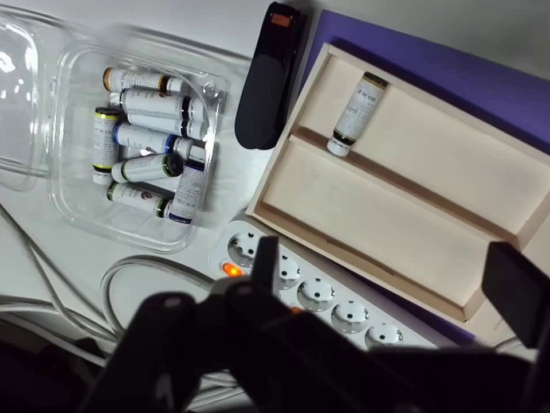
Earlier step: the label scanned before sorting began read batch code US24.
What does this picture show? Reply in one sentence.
A robot's-eye view of a white table with a clear container of small labelled tubes, a shallow two-compartment box holding one more tube, a black stapler-like object and a white power strip.
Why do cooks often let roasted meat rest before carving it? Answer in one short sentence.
Resting helps the meat keep its juices when it is cut.
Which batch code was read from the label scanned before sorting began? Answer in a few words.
Batch code US24
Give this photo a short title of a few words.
Sorting Small Tubes on a Table
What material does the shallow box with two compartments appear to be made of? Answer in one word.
Wood
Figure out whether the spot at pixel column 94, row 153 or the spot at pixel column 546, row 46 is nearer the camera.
Going with the spot at pixel column 546, row 46.
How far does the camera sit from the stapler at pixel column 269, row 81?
That's 35.8 cm.
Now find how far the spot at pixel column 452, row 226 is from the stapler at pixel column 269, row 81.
About 22.6 cm apart.
